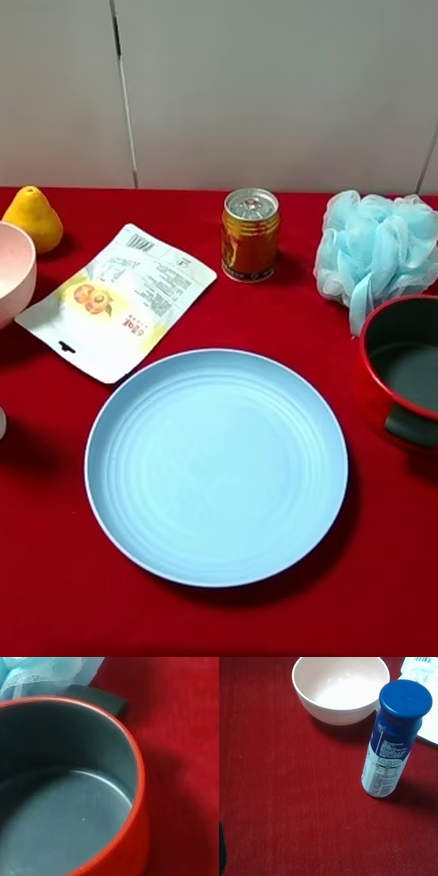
Please tell me the depth of the point at x=82, y=827 as seen from the camera.
a. 44.5cm
b. 11.2cm
c. 17.8cm
d. 28.1cm
-> a.
does the point at x=103, y=769 exceed 100cm in distance from the camera
a. No
b. Yes
-> a.
Give me the range from the camera to the point at x=31, y=793.
a. 426.1cm
b. 204.3cm
c. 97.9cm
d. 46.9cm
-> d.
Judging from the image, how far is the point at x=106, y=705 from the point at x=172, y=678?
a. 5.4cm
b. 11.1cm
c. 47.4cm
d. 23.0cm
-> b.
Length of the straight line joining the point at x=31, y=793 and the point at x=103, y=769?
a. 1.9cm
b. 5.4cm
c. 3.2cm
-> b.
how far away is the point at x=57, y=770 from the camera in this shot
a. 47.6cm
b. 24.8cm
-> a.
is the point at x=106, y=705 closer than 30cm to the camera
a. No
b. Yes
-> a.
